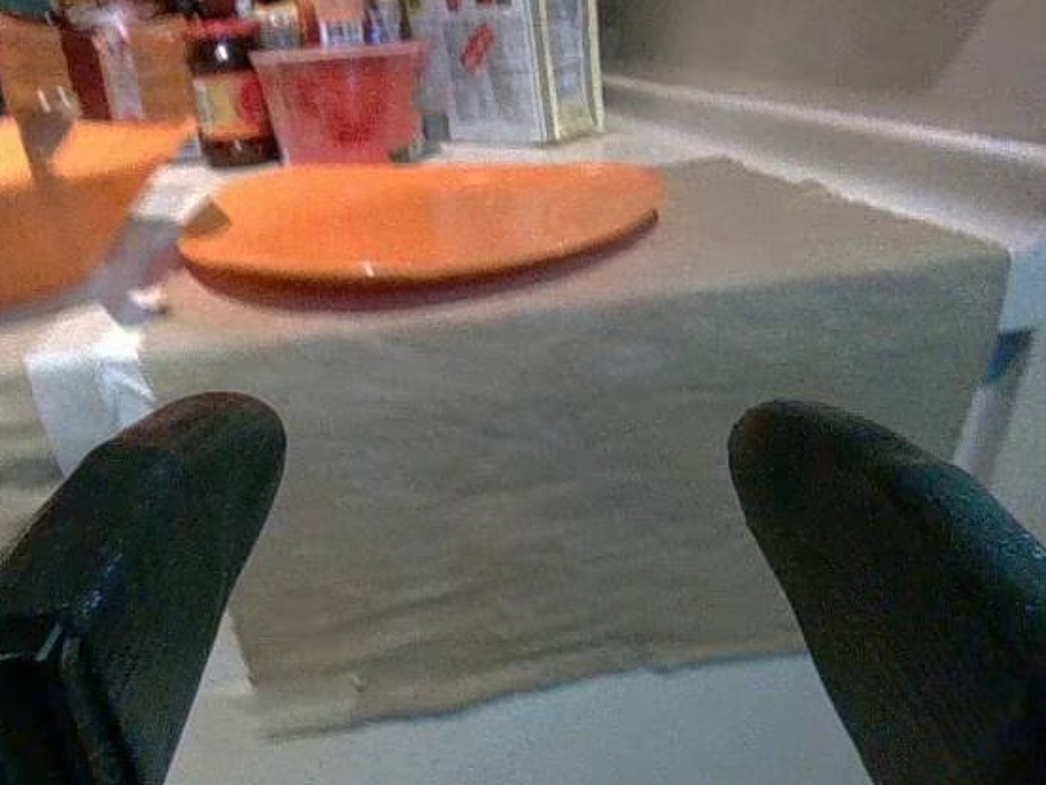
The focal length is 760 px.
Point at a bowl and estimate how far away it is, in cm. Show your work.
Location: (341, 103)
Edges: (268, 109), (414, 100)
Apparent size = √((414 - 268)² + (109 - 100)²) = 146 px
Real size ≈ 10.3 cm
Distance = focal length × real size / apparent size = 760 × 10.3 / 146 = 53.6 cm
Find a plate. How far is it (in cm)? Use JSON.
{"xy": [598, 207], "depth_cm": 36.2}
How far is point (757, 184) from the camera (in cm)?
42.0
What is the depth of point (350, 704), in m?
0.361
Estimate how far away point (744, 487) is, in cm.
9.9
